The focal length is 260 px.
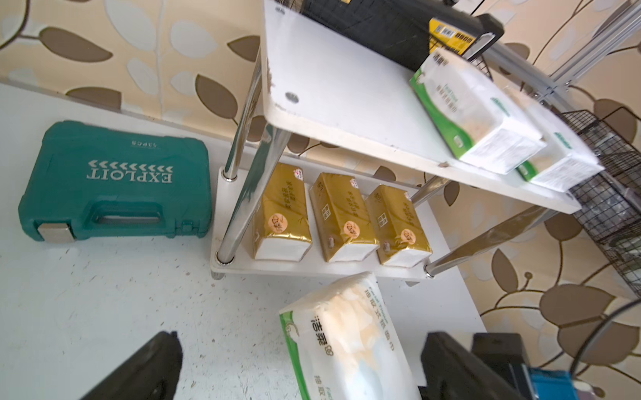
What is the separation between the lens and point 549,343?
646 millimetres

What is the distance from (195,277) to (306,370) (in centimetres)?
29.7

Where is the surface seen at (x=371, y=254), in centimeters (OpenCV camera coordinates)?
(10.4, 10.8, 55.0)

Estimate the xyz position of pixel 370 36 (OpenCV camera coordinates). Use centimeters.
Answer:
(6.7, -21.2, 36.1)

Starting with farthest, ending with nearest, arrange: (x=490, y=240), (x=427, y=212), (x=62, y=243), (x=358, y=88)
(x=427, y=212)
(x=490, y=240)
(x=62, y=243)
(x=358, y=88)

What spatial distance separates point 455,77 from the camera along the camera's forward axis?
29.6cm

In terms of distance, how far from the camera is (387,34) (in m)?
0.36

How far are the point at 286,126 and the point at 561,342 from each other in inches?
31.53

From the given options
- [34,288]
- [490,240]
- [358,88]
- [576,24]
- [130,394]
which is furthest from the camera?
[576,24]

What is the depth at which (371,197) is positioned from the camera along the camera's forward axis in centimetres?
60.2

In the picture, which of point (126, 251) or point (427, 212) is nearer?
point (126, 251)

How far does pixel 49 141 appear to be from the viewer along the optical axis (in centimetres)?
37.0

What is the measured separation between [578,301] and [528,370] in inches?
25.69

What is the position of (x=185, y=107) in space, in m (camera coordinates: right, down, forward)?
(-0.311, -0.199, 0.571)

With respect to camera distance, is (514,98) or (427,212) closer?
(514,98)

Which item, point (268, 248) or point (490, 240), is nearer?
point (268, 248)

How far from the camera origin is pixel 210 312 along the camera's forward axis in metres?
0.40

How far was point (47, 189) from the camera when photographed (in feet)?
1.10

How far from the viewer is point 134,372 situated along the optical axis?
0.226 feet

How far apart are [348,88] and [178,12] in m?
0.38

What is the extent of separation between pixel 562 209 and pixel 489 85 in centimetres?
24.3

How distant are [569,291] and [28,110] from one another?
3.836 ft

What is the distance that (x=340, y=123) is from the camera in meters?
0.22
